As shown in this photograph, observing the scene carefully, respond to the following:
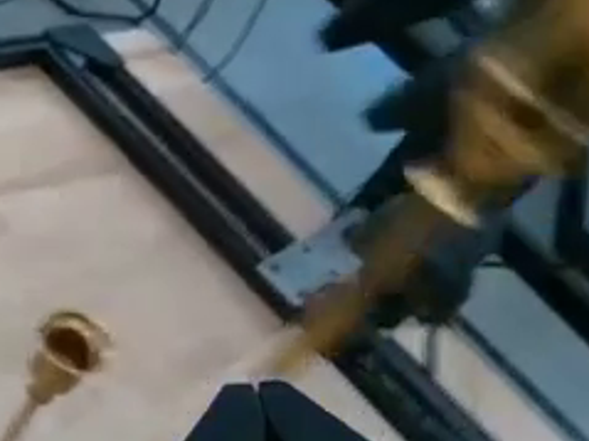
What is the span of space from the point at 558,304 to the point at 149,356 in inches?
19.63

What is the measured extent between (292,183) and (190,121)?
11.8cm

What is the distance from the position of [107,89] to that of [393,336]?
0.338 meters

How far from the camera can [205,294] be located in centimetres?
62.9

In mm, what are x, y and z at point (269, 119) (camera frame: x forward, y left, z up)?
(2728, 94, 337)

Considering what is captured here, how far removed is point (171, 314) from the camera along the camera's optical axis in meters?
0.590

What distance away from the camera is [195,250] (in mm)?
658

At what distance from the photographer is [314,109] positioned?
9.685 ft

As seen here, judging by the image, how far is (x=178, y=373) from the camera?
1.810 feet

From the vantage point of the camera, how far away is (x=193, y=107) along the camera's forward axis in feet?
2.647

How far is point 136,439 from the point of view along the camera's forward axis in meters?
0.493

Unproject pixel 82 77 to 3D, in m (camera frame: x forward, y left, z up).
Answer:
(0.715, 0.194, 0.130)

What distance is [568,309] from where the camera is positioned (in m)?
0.873

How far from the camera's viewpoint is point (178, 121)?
0.747 meters

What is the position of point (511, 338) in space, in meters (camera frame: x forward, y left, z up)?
(2.526, -0.644, -0.363)
